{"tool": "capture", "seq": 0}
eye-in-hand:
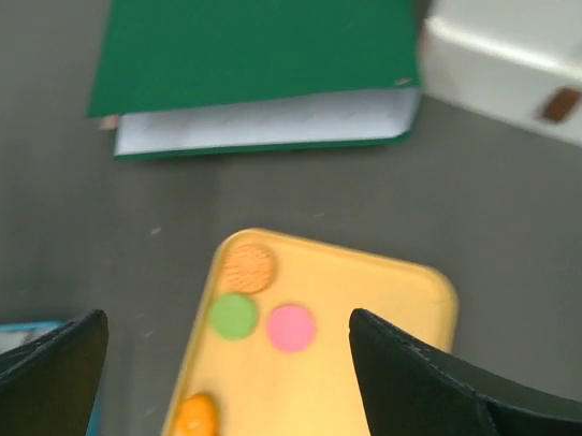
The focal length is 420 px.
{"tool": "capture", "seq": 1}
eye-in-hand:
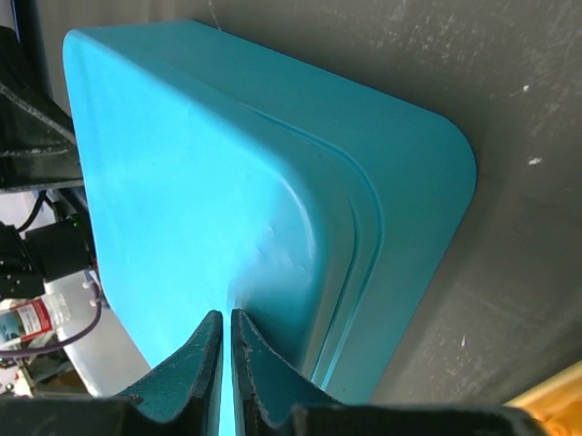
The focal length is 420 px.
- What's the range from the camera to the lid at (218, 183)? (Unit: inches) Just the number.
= 5.1
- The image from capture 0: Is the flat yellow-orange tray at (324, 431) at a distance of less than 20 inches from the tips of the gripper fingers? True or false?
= true
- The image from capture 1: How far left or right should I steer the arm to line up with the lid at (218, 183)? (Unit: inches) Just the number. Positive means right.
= -0.1
